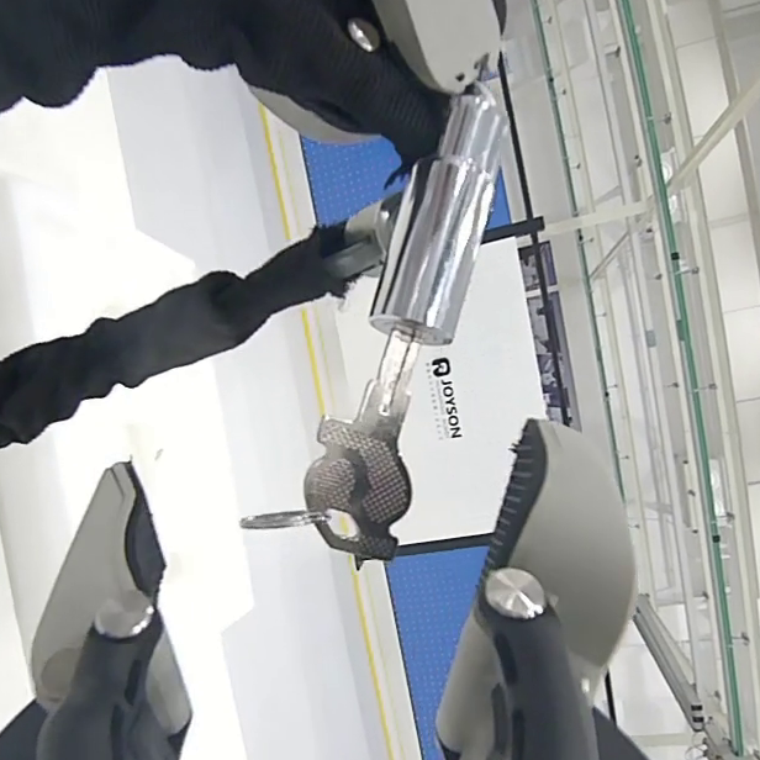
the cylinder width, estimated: 19mm.
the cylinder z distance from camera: 124mm.
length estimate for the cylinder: 57mm.
